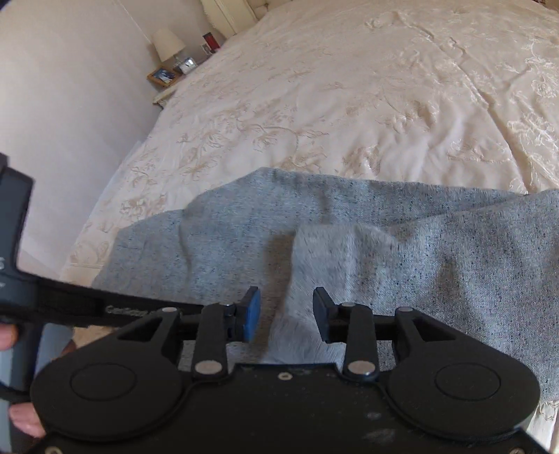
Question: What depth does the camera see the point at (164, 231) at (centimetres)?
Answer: Depth: 34.3 centimetres.

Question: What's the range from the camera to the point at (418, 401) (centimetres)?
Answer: Approximately 4.1 centimetres.

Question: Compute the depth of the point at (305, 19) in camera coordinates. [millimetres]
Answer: Roughly 876 millimetres from the viewpoint.

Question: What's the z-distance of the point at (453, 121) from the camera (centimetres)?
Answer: It's about 25.6 centimetres away.

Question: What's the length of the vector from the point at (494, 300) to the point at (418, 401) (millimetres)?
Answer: ~170 millimetres

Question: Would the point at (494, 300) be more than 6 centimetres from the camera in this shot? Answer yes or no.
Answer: Yes

